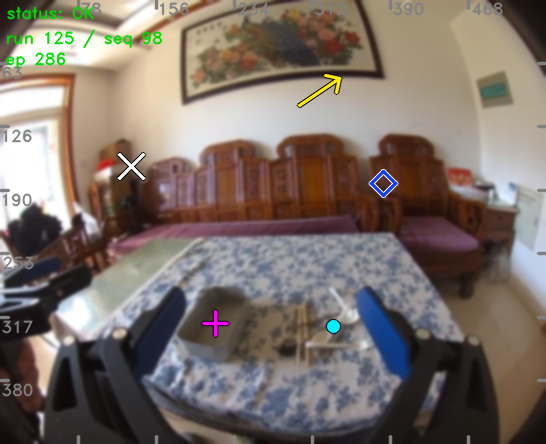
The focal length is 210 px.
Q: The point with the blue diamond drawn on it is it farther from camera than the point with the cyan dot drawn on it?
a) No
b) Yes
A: b) Yes
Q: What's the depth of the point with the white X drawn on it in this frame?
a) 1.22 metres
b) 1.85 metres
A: b) 1.85 metres
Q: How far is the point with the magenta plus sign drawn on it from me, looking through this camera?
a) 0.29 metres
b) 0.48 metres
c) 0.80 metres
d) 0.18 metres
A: b) 0.48 metres
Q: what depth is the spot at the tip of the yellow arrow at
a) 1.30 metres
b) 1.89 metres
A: a) 1.30 metres
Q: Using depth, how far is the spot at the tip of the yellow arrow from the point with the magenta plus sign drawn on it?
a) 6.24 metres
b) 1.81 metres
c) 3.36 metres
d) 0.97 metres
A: b) 1.81 metres
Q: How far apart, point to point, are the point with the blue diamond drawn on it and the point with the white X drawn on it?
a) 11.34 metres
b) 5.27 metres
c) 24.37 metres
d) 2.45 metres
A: d) 2.45 metres
